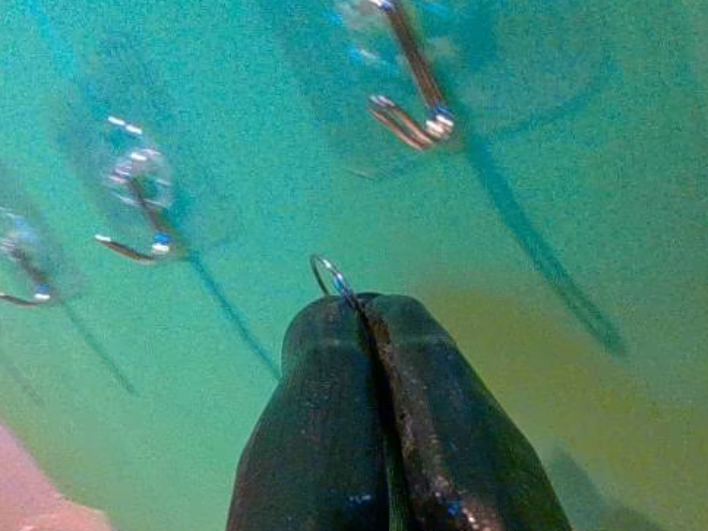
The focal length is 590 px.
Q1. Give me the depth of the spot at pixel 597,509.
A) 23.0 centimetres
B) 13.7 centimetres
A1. B

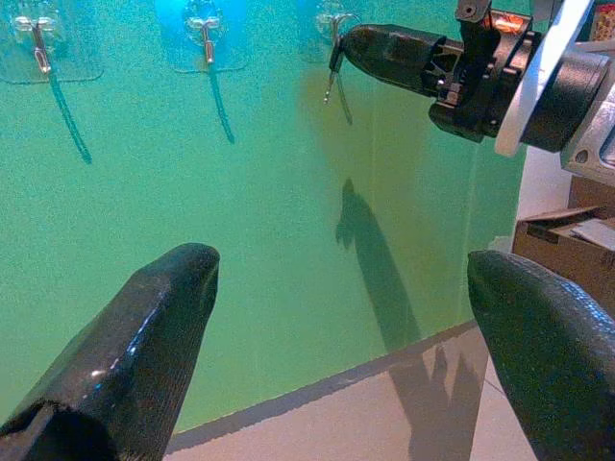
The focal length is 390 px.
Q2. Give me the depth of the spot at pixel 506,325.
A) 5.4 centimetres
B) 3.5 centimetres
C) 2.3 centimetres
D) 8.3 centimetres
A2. D

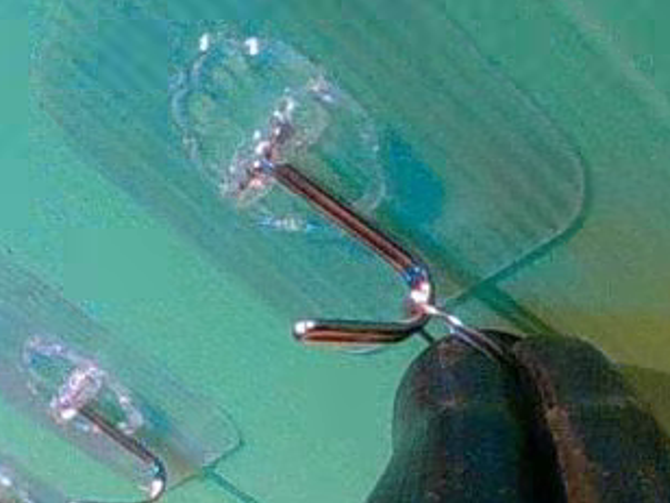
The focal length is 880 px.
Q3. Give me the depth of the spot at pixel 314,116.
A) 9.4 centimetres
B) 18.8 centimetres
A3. A

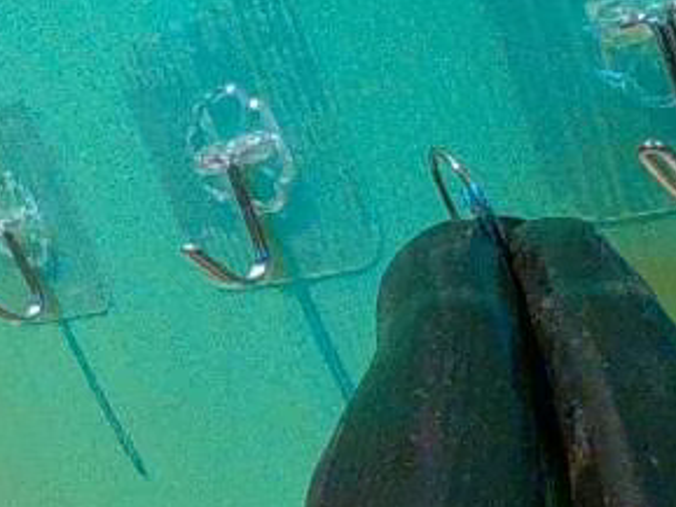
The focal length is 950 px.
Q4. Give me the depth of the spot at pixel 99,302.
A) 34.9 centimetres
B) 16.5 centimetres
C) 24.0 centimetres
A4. C

